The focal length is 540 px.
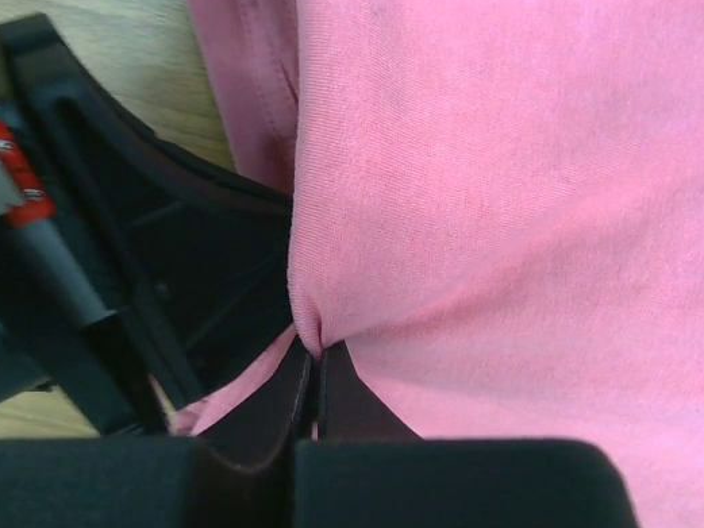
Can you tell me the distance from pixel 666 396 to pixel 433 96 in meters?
0.12

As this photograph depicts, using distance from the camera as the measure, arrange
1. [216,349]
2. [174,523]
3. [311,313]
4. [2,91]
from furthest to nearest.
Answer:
1. [216,349]
2. [311,313]
3. [2,91]
4. [174,523]

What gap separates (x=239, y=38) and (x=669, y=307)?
0.16 metres

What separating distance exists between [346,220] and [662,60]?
3.98 inches

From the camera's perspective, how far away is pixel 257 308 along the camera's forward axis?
0.16m

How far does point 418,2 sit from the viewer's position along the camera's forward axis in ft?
0.43

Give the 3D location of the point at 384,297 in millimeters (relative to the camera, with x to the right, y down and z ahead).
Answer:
(8, 9, 138)

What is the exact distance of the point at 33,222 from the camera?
9.6cm

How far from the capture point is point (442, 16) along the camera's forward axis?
135 mm

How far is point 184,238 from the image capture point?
128mm

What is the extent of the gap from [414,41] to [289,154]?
63 mm

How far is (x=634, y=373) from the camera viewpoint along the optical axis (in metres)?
0.17

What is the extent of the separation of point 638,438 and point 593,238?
7.7cm

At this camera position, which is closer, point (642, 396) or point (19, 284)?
point (19, 284)

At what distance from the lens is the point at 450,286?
0.15m

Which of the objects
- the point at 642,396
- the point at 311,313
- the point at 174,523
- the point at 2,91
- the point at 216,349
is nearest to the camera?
the point at 174,523

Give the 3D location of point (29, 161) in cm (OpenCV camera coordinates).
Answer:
(-5.6, -1.8, 9.2)

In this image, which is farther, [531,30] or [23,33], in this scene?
[531,30]

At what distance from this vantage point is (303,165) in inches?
4.67

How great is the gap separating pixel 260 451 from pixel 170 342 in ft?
0.23

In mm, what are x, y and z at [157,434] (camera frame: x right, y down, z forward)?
(-51, 45, 138)

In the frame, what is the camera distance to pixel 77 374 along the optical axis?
0.12 metres
